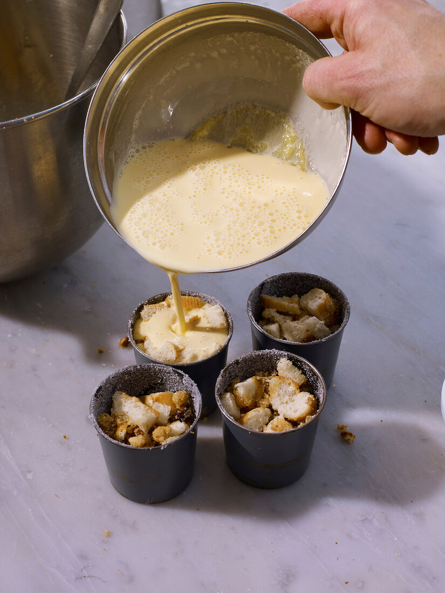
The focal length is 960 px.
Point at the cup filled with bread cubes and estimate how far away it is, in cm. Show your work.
Location: (270, 416)
Opposite edges: (266, 487), (272, 350)
Apparent size = sqrt((272 - 266)^2 + (487 - 350)^2) = 137 px
Actual size: about 8.7 cm
Distance from the camera = focal length * actual size / apparent size = 960 * 8.7 / 137 = 61.0 cm
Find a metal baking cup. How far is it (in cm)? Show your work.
Location: (151, 461)
Opposite edges: (141, 365), (153, 502)
Apparent size = sqrt((153 - 141)^2 + (502 - 365)^2) = 138 px
Actual size: about 8.6 cm
Distance from the camera = focal length * actual size / apparent size = 960 * 8.6 / 138 = 59.8 cm
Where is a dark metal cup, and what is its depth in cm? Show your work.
Location: (268, 446)
Opposite edges: (266, 350), (269, 487)
Apparent size = sqrt((269 - 266)^2 + (487 - 350)^2) = 137 px
Actual size: about 8.7 cm
Distance from the camera = focal length * actual size / apparent size = 960 * 8.7 / 137 = 61.0 cm
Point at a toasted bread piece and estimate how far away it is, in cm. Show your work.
Location: (304, 330)
Opposite edges: (282, 330), (328, 329)
Apparent size = sqrt((328 - 282)^2 + (330 - 329)^2) = 46 px
Actual size: about 3.2 cm
Distance from the camera = focal length * actual size / apparent size = 960 * 3.2 / 46 = 66.8 cm
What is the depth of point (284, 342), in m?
0.631
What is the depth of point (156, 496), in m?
0.606
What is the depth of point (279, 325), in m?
0.653
